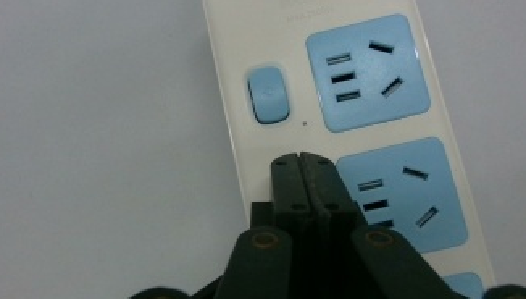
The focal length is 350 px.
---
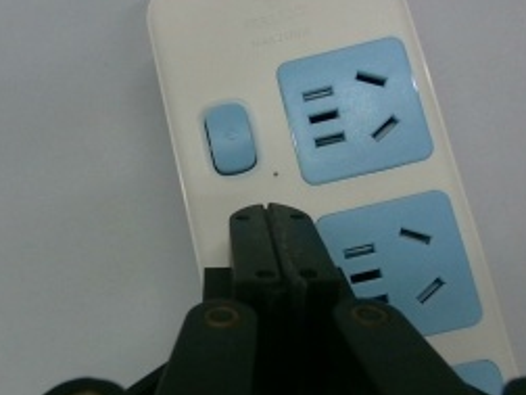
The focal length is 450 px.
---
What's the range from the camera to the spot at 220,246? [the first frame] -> 139 millimeters
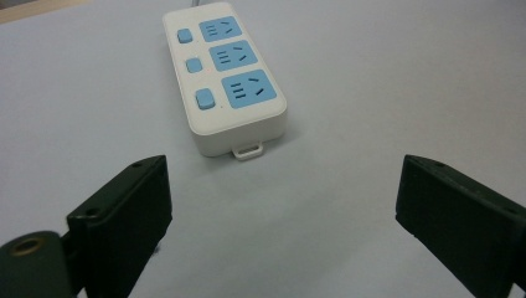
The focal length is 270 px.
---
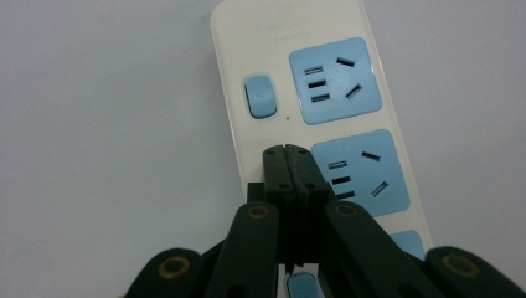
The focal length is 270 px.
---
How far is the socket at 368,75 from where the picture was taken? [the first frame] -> 113 millimeters
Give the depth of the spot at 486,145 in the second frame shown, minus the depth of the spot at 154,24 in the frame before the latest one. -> -158 millimeters
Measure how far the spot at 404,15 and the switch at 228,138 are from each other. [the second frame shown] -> 57 millimeters
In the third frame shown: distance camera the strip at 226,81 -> 205 millimeters
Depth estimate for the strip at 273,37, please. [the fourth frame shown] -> 120 millimeters
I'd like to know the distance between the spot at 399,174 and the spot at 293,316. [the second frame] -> 57 millimeters
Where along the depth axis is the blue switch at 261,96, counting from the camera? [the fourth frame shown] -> 115 millimeters
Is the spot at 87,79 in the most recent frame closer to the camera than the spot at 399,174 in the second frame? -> no
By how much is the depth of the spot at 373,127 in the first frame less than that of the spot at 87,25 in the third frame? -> 198 millimeters
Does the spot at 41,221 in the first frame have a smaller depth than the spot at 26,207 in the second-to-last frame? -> yes
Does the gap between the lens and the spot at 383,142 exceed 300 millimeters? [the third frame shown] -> no
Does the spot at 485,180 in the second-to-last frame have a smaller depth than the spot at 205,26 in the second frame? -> no
